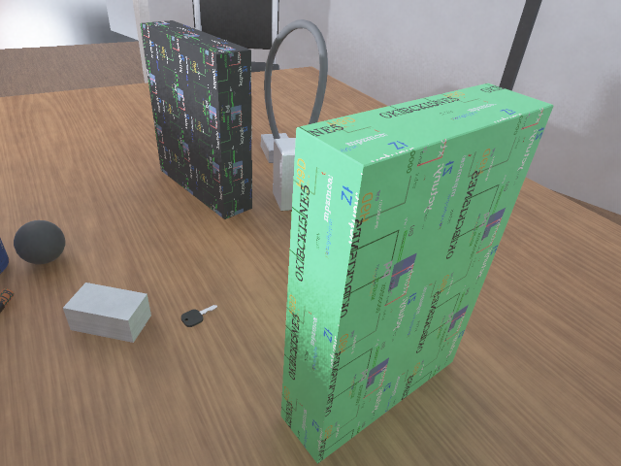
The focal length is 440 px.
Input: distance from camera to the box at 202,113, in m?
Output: 0.645 m
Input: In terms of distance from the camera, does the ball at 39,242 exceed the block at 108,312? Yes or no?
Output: yes
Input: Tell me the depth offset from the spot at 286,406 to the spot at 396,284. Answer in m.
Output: -0.098 m
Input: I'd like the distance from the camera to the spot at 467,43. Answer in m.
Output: 2.369 m
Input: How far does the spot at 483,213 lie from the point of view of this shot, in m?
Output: 0.356 m
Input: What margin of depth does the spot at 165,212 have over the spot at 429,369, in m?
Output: 0.249 m
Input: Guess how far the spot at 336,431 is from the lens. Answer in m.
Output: 0.394 m
